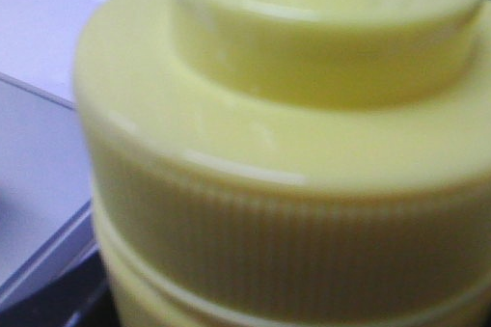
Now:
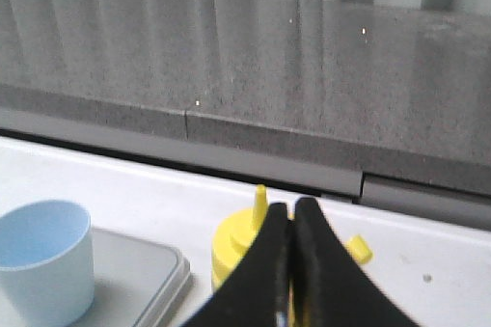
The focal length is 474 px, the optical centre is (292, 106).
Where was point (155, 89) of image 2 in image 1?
out of view
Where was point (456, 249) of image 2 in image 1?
out of view
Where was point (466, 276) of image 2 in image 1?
out of view
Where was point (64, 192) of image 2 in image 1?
out of view
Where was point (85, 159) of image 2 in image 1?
out of view
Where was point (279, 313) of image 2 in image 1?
on the gripper
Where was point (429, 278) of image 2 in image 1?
out of view
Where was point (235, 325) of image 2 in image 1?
on the gripper
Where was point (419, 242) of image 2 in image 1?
out of view
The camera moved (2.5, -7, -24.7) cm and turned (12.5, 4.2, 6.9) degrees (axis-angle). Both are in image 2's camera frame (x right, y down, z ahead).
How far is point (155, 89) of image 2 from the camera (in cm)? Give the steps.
Match in image 1: out of view, so can't triangulate
Depth by eye ≈ 64.2 cm
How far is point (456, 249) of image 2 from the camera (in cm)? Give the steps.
Match in image 1: out of view, so can't triangulate
Depth by eye ≈ 52.4 cm
